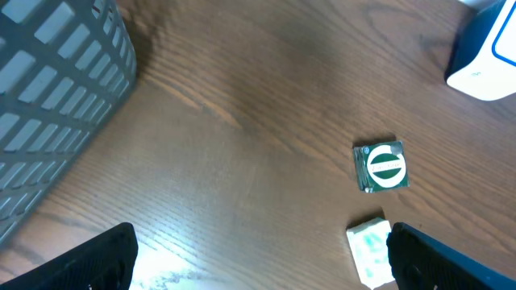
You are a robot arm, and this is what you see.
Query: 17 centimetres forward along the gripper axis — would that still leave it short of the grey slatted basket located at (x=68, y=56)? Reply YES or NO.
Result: NO.
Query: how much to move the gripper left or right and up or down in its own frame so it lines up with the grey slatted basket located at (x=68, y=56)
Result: 12.8 centimetres to the left / 4.9 centimetres up.
